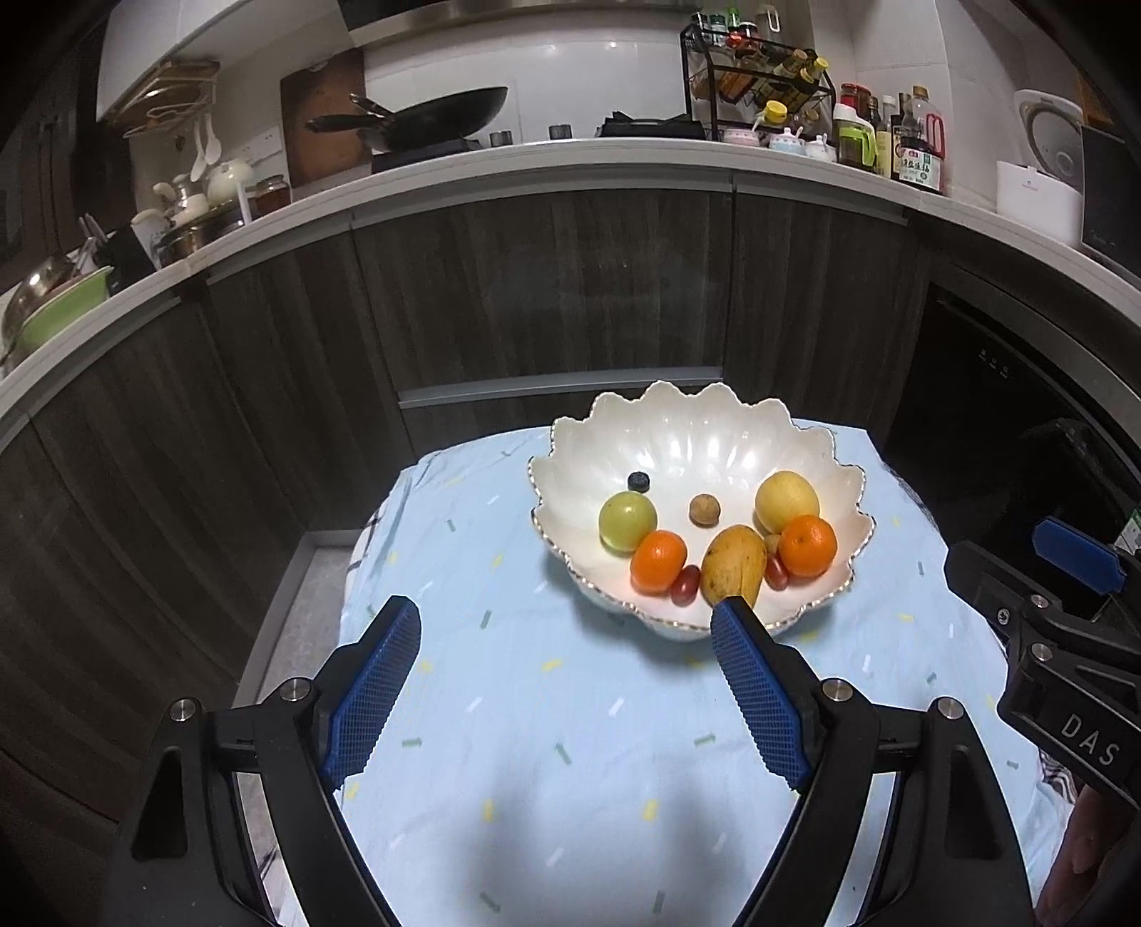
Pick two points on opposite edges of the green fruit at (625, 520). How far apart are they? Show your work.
Real size ≈ 4.9 cm
Opposite edges: (603, 543), (647, 498)
Size in the image = √((647 − 603)² + (543 − 498)²) = 63 px
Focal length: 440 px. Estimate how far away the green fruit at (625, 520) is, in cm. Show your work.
Distance = focal length × real size ÷ size in the image = 440 × 4.9 ÷ 63 = 34.2 cm
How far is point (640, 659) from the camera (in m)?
0.289
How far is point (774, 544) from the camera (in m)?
0.321
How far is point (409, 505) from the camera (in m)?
0.419
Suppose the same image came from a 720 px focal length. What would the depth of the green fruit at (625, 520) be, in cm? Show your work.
Distance = focal length × real size ÷ size in the image = 720 × 4.9 ÷ 63 = 56.0 cm
